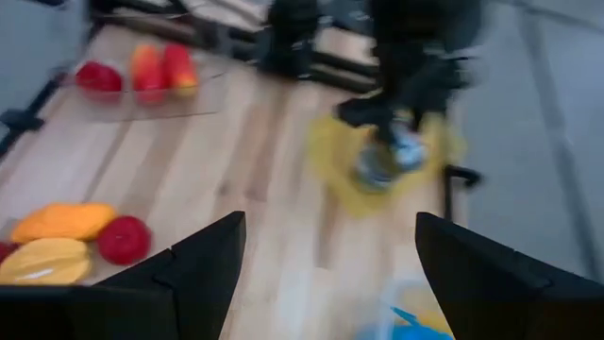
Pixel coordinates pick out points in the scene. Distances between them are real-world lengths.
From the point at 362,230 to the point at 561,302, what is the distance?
0.485 metres

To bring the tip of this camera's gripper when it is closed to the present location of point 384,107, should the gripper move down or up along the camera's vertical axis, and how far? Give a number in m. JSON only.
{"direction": "up", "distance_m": 0.098}

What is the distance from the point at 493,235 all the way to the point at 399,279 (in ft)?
4.542

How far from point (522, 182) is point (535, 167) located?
0.570 ft

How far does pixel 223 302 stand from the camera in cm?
8.6

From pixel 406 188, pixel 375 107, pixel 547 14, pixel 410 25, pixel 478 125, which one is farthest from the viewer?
pixel 547 14

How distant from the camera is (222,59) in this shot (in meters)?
0.626

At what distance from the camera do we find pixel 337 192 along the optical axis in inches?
21.63

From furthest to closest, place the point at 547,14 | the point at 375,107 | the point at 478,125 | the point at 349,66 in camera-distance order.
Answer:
the point at 547,14 > the point at 478,125 > the point at 349,66 > the point at 375,107

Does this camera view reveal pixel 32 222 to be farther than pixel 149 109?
No

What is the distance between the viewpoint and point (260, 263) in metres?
0.471

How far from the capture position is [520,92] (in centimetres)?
214.8

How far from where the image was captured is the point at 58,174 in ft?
1.536

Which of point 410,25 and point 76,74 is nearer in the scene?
point 410,25

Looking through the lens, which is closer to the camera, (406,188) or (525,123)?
(406,188)

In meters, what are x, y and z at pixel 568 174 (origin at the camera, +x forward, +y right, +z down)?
(1.895, 1.651, 0.014)

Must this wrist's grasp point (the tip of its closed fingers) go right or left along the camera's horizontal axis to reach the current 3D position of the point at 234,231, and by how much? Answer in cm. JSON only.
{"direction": "left", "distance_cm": 3.1}

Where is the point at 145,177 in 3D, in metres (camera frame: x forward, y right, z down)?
(0.494, -0.254, 0.008)

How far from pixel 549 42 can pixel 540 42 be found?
3.95 inches

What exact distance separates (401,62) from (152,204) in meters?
0.409

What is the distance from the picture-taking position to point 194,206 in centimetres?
48.9

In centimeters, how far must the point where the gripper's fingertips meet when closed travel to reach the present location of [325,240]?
40.9

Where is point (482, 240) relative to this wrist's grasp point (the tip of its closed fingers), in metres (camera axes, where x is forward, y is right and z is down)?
(-0.028, 0.037, 0.000)

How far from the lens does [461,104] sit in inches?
77.76

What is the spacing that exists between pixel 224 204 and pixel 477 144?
1808mm

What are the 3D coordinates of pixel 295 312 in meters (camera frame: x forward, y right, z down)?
(0.451, -0.011, 0.206)

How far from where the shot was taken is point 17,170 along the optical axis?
0.459m
